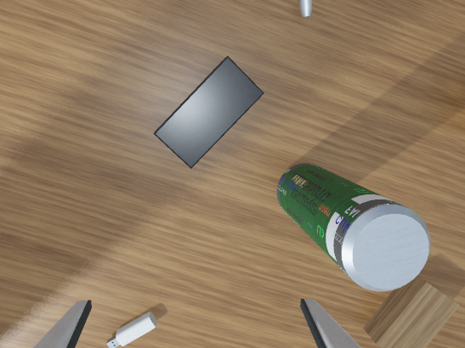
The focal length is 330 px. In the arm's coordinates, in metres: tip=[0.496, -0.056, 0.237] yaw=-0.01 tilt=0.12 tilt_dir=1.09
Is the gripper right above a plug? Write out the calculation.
Plug: at (133, 330)
Going straight down, the gripper lands at: (185, 191)
Error right in the image ≈ -0.051 m
Error up in the image ≈ -0.132 m
Image right, in the arm's axes = (cos(yaw), sin(yaw)) = (cos(-0.01), sin(-0.01)) = (1.000, -0.010)
Image up, in the arm's axes = (-sin(yaw), cos(yaw)) = (0.010, 1.000)
Move = error right · image right + error up · image up = -0.051 · (1.000, -0.010) + (-0.132) · (0.010, 1.000) = (-0.052, -0.131) m
Goal = tip + move = (0.496, -0.056) + (-0.052, -0.131) = (0.444, -0.187) m
Length of the move = √((-0.052)² + (-0.131)²) = 0.141 m
Lined up (within 0.02 m)? 0.141 ≥ 0.02, so no
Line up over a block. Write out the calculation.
Block: at (208, 112)
Going straight down, the gripper lands at: (185, 191)
Error right in the image ≈ 0.018 m
Error up in the image ≈ 0.075 m
Image right, in the arm's axes = (cos(yaw), sin(yaw)) = (cos(-0.01), sin(-0.01)) = (1.000, -0.010)
Image up, in the arm's axes = (-sin(yaw), cos(yaw)) = (0.010, 1.000)
Move = error right · image right + error up · image up = 0.018 · (1.000, -0.010) + 0.075 · (0.010, 1.000) = (0.019, 0.075) m
Goal = tip + move = (0.496, -0.056) + (0.019, 0.075) = (0.515, 0.019) m
Length of the move = √(0.019² + 0.075²) = 0.077 m
Already lined up (within 0.02 m)? 0.077 ≥ 0.02, so no
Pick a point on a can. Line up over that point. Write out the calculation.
Can: at (356, 227)
Going straight down, the gripper lands at: (185, 191)
Error right in the image ≈ 0.092 m
Error up in the image ≈ 0.015 m, ignoring height (the point only appears below the landing spot because of the viewpoint)
Image right, in the arm's axes = (cos(yaw), sin(yaw)) = (cos(-0.01), sin(-0.01)) = (1.000, -0.010)
Image up, in the arm's axes = (-sin(yaw), cos(yaw)) = (0.010, 1.000)
Move = error right · image right + error up · image up = 0.092 · (1.000, -0.010) + 0.015 · (0.010, 1.000) = (0.092, 0.014) m
Goal = tip + move = (0.496, -0.056) + (0.092, 0.014) = (0.588, -0.042) m
Length of the move = √(0.092² + 0.014²) = 0.093 m
Already lined up (within 0.02 m)? 0.093 ≥ 0.02, so no
